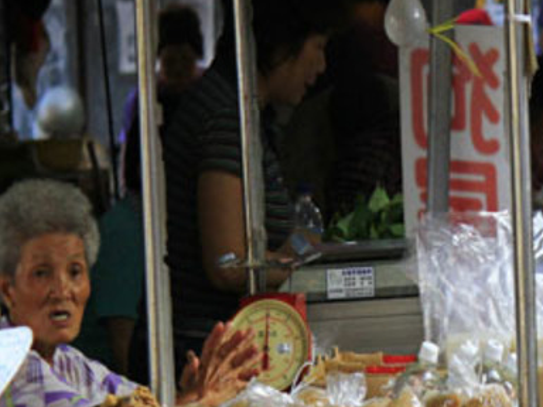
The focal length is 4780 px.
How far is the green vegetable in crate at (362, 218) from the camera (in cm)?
1225.8
